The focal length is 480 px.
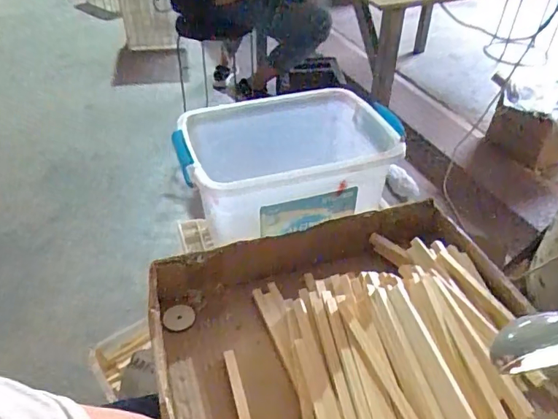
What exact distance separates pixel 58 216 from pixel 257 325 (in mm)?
1485

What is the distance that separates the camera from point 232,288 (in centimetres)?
59.9

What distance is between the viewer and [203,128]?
0.694 metres

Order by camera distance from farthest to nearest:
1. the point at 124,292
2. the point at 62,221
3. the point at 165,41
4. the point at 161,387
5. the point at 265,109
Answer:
the point at 165,41 > the point at 62,221 > the point at 124,292 > the point at 265,109 > the point at 161,387

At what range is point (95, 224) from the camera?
1.706m

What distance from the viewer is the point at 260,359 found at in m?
0.541

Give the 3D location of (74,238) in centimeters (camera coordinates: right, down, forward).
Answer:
(-71.3, 10.1, 168.6)

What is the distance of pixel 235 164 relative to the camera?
0.763 m

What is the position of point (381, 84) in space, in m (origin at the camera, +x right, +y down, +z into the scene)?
(0.379, -0.464, 1.791)

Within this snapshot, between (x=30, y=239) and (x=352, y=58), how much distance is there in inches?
70.57

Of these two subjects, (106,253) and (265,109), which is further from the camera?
(106,253)

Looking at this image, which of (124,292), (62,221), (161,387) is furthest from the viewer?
(62,221)

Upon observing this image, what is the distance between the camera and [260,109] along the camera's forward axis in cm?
68.4

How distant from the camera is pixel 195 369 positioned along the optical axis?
52.4 centimetres

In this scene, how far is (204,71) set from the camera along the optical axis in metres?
2.400

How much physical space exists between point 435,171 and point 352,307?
1.594 metres

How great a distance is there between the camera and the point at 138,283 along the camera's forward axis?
1441mm

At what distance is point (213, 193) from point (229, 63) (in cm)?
190.9

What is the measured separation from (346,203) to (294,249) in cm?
9.0

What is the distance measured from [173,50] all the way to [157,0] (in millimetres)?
520

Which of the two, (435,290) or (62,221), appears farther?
(62,221)

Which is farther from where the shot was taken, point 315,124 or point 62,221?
point 62,221

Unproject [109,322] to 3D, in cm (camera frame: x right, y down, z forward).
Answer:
(-49.0, 32.6, 139.9)
